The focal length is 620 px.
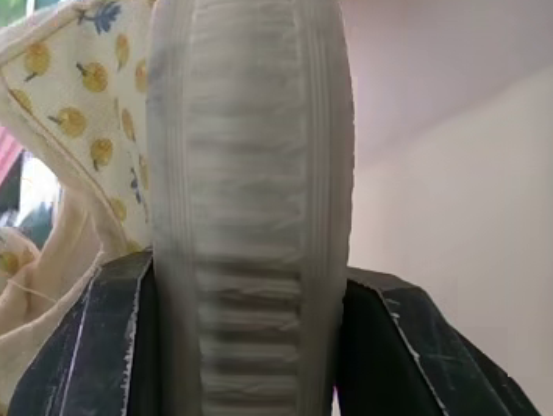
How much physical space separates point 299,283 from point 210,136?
0.072 ft

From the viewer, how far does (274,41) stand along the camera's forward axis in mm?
83

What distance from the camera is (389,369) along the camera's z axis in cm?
7.2

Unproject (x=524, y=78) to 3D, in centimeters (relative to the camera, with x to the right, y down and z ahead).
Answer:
(9.9, -5.1, 26.6)

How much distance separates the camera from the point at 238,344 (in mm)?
81

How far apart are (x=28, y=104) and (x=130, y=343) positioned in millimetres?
59

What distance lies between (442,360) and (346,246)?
0.020m

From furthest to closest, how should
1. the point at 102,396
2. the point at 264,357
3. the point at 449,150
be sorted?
the point at 449,150, the point at 264,357, the point at 102,396

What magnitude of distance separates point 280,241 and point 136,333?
0.86 inches

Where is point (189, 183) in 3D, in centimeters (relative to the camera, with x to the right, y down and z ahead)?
(-1.1, -0.3, 8.0)

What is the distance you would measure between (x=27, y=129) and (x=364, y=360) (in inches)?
2.80

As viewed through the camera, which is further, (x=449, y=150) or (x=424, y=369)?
(x=449, y=150)

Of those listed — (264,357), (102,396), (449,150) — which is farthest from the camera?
(449,150)

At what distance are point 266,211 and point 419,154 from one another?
0.746ft

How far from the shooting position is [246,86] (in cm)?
8.1

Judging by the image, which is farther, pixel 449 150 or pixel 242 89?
pixel 449 150

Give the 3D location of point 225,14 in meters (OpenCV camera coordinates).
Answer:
(-0.007, -0.026, 0.084)

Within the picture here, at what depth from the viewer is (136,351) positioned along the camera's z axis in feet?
0.219

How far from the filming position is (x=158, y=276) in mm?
82

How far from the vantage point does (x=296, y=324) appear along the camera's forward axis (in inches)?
3.19

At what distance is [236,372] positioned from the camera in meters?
0.082

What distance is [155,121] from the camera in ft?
0.270
